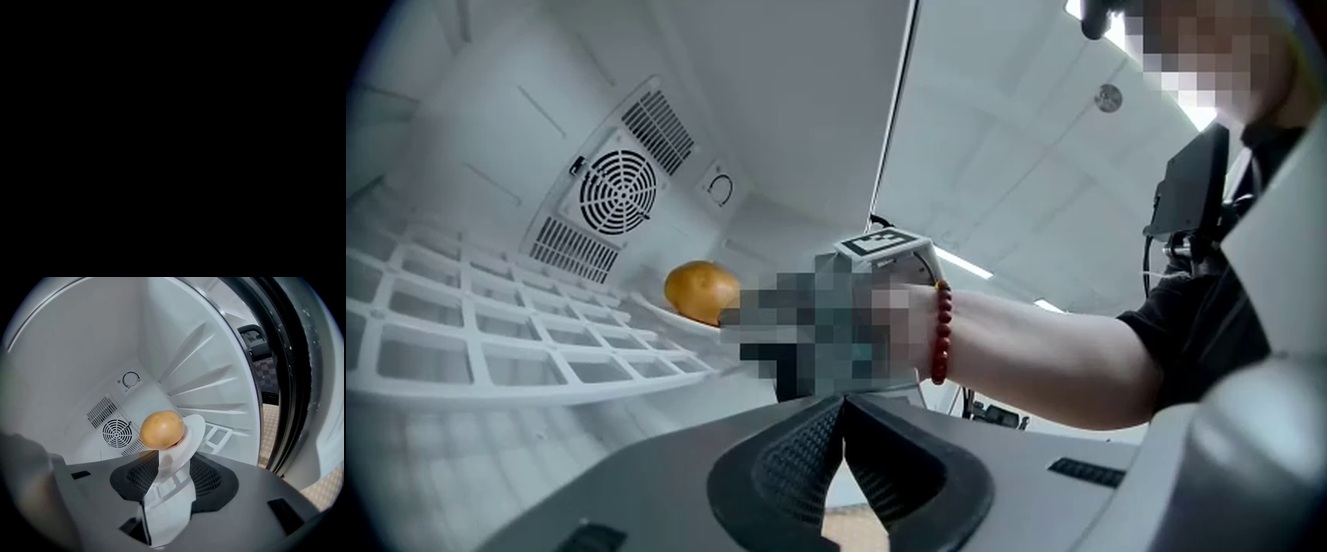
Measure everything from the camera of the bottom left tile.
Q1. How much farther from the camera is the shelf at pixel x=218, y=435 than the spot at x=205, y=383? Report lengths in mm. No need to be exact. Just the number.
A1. 36

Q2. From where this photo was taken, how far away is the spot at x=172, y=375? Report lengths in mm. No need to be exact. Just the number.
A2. 141

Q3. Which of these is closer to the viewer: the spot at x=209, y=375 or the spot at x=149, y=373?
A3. spot at x=209, y=375

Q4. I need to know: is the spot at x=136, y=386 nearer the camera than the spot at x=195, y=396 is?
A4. No.

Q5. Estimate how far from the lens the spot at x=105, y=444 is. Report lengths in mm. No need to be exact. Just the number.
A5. 187

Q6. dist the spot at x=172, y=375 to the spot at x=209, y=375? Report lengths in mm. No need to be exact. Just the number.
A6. 76

